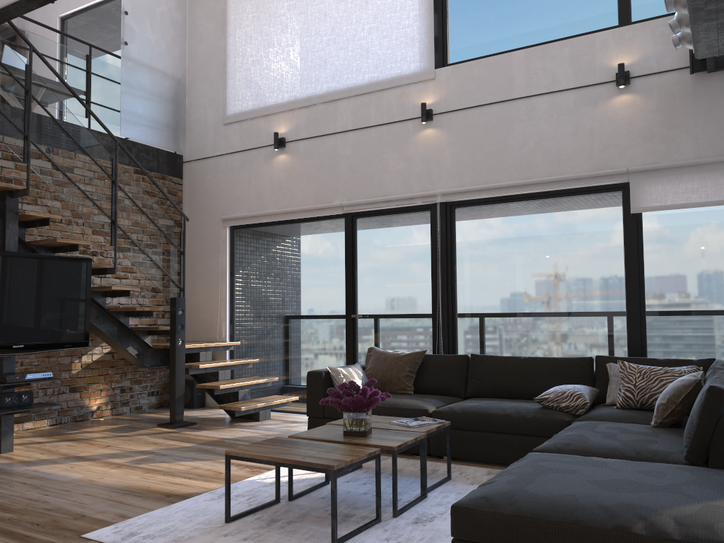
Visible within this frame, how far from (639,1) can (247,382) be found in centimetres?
481

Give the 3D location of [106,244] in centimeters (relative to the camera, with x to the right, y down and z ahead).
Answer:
(-266, -38, 652)

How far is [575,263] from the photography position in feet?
17.1

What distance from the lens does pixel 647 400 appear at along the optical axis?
13.1ft

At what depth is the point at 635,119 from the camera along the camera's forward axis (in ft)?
16.2

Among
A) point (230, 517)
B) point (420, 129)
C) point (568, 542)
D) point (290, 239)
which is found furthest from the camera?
point (290, 239)

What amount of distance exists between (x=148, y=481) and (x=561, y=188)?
3.83 m

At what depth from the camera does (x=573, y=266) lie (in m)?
5.22

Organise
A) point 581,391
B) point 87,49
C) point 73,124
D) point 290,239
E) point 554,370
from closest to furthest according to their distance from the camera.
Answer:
point 581,391, point 554,370, point 73,124, point 290,239, point 87,49

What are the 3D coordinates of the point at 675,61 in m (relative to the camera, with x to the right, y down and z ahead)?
(2.41, -1.68, 4.82)

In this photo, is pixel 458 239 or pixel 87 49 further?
pixel 87 49

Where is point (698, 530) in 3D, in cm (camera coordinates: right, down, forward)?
(100, 74, 186)

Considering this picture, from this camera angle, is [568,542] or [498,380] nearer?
[568,542]

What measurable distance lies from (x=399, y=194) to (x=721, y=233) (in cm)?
270

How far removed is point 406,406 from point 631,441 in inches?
69.2

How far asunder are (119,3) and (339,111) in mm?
4055

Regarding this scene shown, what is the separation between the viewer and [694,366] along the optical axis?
4.18 meters

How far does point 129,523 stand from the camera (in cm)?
306

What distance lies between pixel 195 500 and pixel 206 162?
15.5 feet

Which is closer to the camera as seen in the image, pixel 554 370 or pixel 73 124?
pixel 554 370

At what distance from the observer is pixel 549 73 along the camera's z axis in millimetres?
5304

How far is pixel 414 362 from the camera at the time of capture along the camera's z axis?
5.17 metres

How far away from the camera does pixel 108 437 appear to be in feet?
17.5
